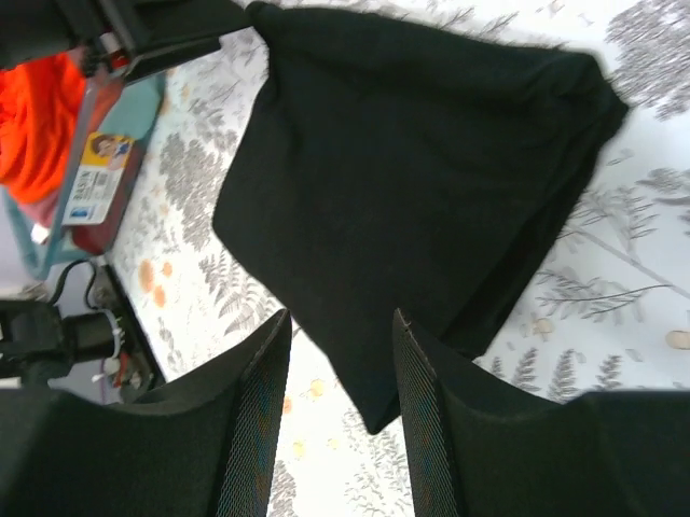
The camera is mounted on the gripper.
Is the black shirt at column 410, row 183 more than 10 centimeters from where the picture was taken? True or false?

True.

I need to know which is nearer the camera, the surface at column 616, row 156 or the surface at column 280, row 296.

surface at column 616, row 156

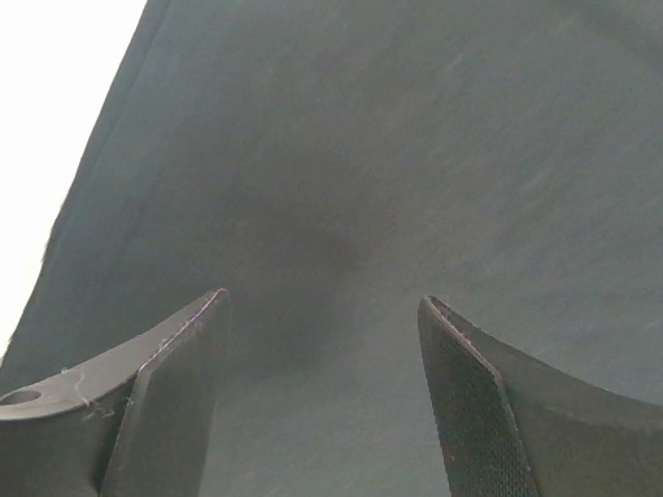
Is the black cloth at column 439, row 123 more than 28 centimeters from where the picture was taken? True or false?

False.

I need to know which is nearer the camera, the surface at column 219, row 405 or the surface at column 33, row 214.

surface at column 33, row 214

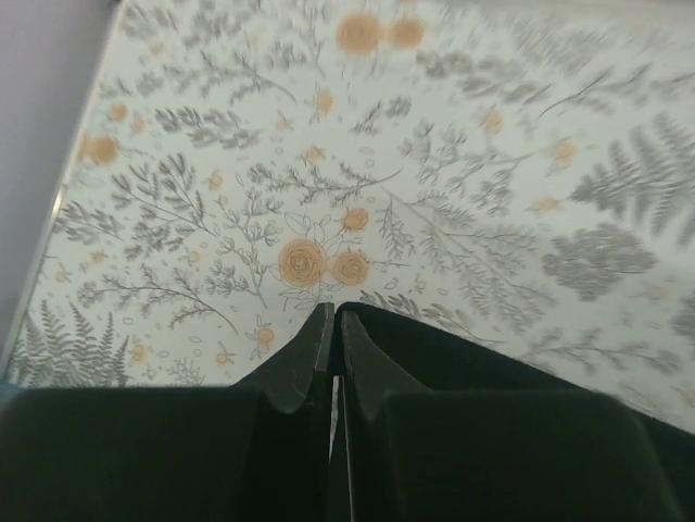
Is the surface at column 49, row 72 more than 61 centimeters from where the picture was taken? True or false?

False.

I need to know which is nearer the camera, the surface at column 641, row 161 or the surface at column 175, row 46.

surface at column 641, row 161

